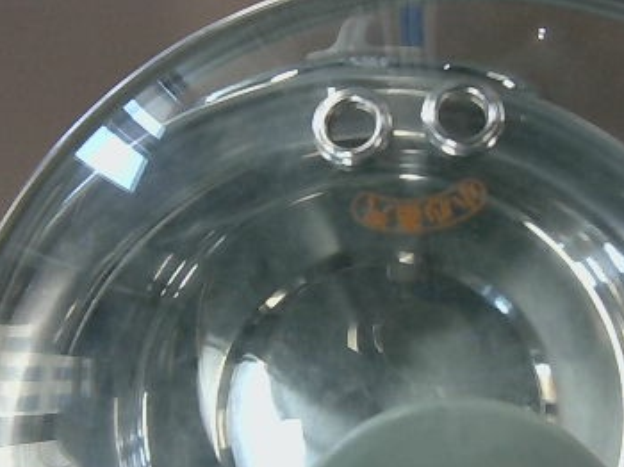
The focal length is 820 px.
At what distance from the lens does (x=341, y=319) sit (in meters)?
0.273

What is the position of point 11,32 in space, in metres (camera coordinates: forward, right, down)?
(0.376, -0.129, -0.086)

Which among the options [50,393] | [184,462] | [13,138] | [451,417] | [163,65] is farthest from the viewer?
[13,138]

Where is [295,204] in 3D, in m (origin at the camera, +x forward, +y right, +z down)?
(0.250, -0.005, -0.009)

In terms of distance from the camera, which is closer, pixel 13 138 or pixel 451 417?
pixel 451 417

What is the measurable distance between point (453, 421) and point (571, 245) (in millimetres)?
99

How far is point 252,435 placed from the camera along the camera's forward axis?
270 mm

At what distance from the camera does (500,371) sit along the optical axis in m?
0.260

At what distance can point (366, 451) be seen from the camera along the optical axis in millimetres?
168

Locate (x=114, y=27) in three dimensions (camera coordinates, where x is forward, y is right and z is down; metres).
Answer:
(0.369, -0.084, -0.088)

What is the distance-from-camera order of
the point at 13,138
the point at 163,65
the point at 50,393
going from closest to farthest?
the point at 163,65, the point at 50,393, the point at 13,138

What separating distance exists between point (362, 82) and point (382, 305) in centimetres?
8.0

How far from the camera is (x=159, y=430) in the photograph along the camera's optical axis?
255 mm

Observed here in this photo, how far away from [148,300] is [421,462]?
111 millimetres

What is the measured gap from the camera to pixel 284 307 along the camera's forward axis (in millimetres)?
268

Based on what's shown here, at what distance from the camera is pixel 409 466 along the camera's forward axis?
16.1 centimetres

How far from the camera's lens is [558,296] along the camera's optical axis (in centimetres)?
25.2

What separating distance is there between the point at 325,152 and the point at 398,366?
7.8cm

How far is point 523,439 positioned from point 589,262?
0.097 m

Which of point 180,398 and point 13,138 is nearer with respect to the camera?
point 180,398

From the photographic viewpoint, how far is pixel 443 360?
0.263 m
